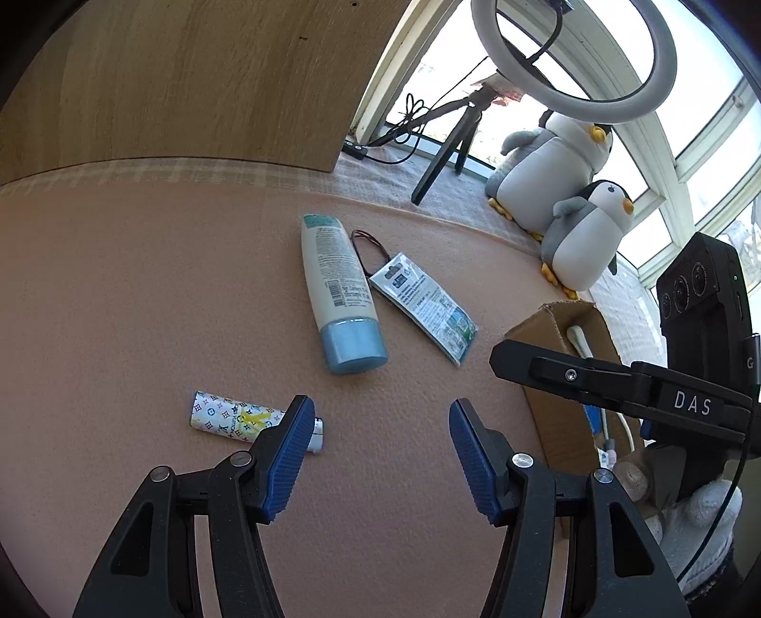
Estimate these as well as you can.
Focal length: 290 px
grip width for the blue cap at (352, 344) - 1.6 inches
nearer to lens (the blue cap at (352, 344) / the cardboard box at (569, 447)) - The blue cap
